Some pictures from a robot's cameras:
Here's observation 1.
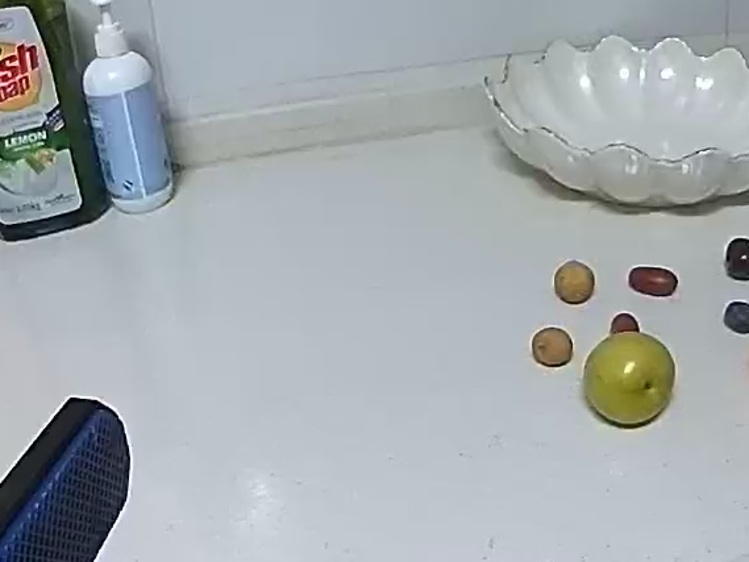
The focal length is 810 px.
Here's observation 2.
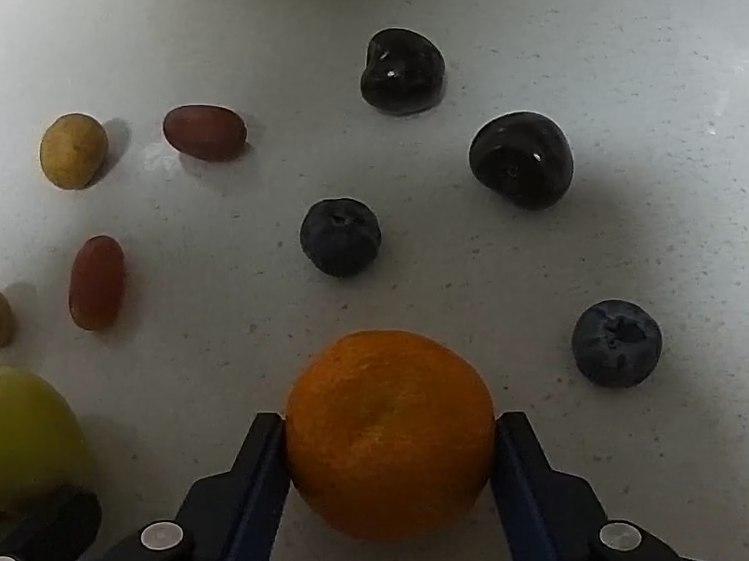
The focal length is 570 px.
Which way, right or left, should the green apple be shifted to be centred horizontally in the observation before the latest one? left
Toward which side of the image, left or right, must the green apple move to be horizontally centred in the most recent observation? right
